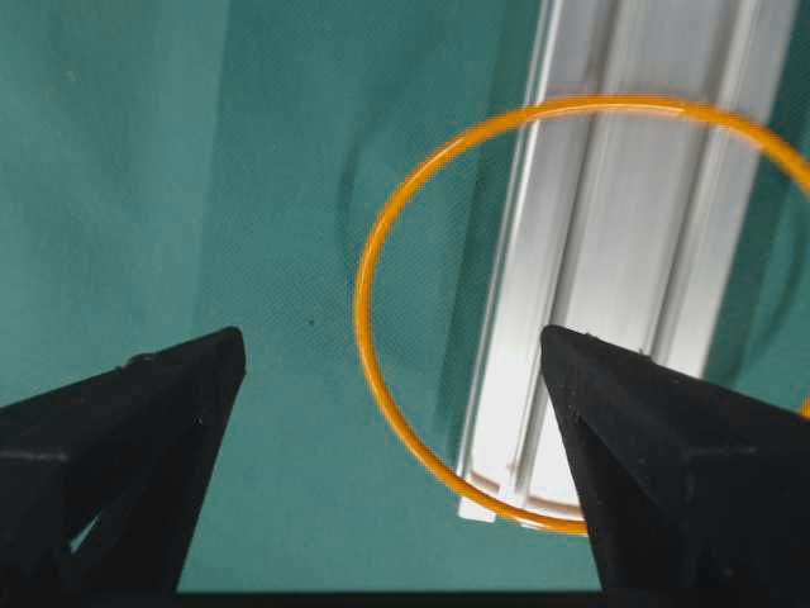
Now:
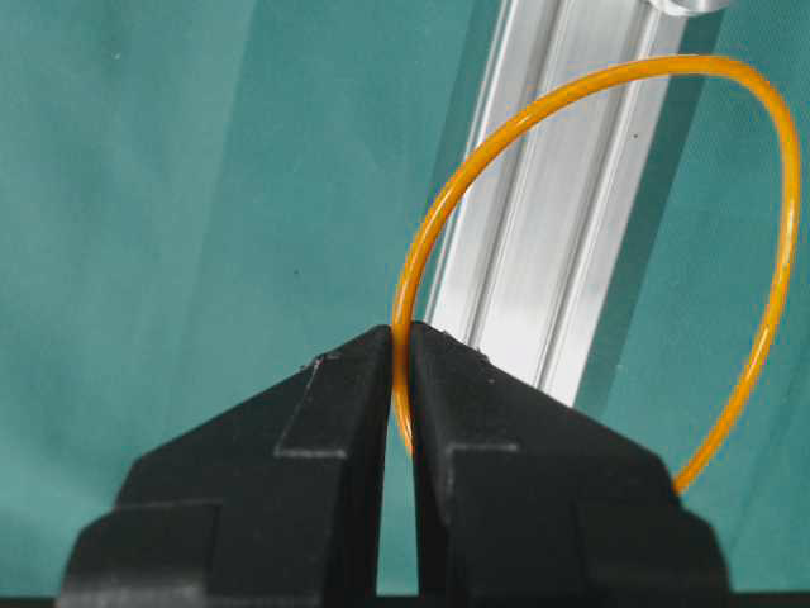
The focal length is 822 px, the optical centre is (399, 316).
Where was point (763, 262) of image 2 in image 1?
out of view
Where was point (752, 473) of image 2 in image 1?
out of view
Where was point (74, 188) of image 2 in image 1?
[38, 239]
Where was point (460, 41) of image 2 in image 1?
[496, 21]
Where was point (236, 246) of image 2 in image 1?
[235, 296]
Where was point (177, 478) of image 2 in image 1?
on the gripper
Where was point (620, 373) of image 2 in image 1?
hidden
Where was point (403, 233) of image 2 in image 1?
[438, 269]
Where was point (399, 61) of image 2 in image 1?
[419, 54]
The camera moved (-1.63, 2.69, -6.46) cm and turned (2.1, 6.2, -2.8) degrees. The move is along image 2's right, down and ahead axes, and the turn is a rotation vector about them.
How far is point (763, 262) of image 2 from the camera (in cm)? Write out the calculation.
Same point in image 1: out of view, so can't triangulate
Depth by eye: about 33.2 cm
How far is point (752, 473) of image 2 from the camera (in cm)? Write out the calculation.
Same point in image 1: out of view, so can't triangulate
Depth by eye: about 36.0 cm
